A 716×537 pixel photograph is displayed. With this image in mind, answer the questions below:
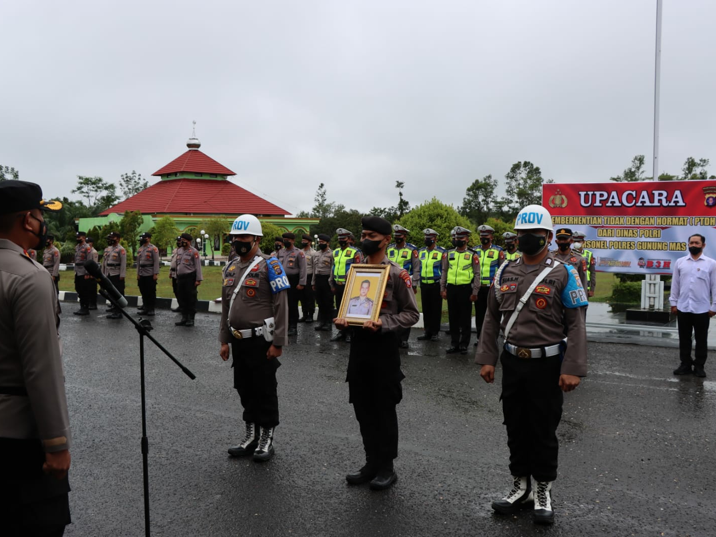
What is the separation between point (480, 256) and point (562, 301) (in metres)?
6.27

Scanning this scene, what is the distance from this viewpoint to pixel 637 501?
4.15 metres

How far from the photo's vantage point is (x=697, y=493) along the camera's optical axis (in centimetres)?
429

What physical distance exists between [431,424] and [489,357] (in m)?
1.71

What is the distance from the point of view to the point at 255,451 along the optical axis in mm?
4861

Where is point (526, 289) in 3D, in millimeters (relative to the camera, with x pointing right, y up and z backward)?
(1154, -147, -4069)

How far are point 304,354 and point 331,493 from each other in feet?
16.7

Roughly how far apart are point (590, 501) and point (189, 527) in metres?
2.72

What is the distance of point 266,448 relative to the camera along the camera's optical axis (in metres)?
4.85

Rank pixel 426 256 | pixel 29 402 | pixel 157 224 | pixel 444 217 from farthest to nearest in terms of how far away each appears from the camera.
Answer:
pixel 157 224 → pixel 444 217 → pixel 426 256 → pixel 29 402

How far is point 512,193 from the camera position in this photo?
63.7 metres

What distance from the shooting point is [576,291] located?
157 inches

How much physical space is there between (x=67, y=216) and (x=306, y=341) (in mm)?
33782

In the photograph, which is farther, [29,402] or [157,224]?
[157,224]

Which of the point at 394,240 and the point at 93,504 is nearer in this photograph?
the point at 93,504

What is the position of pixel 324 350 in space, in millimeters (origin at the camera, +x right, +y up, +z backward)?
(-558, -1347, -9683)

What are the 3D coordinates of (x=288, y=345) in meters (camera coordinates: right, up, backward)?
(-1.19, -1.32, -10.03)

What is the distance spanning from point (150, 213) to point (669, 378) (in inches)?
2122

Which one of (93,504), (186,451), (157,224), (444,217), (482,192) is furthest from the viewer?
(482,192)

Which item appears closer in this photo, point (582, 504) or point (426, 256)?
point (582, 504)

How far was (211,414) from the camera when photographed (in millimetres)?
6026

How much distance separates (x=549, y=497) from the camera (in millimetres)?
3898

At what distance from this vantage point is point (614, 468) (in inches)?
187
